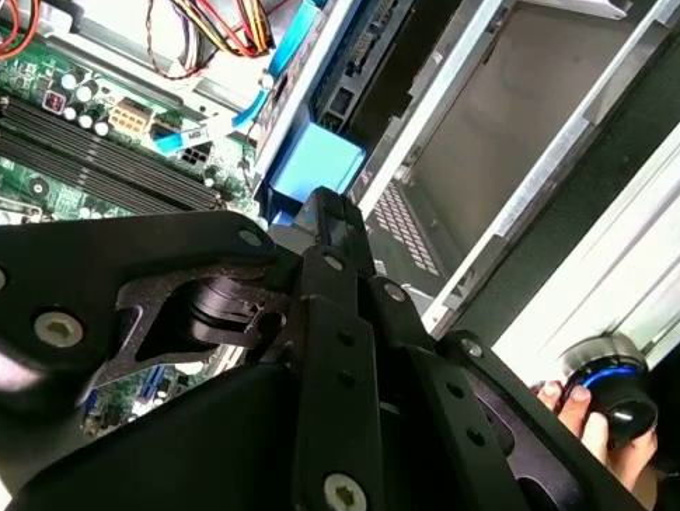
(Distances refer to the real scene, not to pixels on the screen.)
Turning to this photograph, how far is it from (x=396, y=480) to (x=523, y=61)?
240 mm

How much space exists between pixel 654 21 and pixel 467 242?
0.109 m

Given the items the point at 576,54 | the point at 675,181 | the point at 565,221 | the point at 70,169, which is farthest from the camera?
the point at 675,181

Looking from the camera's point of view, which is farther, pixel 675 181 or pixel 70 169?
pixel 675 181

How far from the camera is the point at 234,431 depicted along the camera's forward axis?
0.242ft

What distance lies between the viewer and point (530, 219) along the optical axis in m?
0.188

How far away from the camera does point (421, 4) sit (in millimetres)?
171

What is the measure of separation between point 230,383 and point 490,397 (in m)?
0.058

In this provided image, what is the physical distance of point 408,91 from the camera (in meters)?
0.185

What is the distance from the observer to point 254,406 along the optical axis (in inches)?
3.15

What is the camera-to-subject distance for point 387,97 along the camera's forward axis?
0.183 metres

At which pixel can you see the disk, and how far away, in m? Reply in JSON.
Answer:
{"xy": [316, 163], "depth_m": 0.187}

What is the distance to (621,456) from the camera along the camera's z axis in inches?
17.05

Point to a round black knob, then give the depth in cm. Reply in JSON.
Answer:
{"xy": [614, 402], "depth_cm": 41.5}

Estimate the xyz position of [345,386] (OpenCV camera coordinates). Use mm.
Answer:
(1, 20, 83)

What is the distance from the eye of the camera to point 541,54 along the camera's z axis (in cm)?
25.4

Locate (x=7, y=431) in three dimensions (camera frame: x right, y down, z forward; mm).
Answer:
(-41, 22, 64)

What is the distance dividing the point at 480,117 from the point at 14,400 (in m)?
0.271

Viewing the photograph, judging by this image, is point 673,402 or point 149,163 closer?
point 149,163
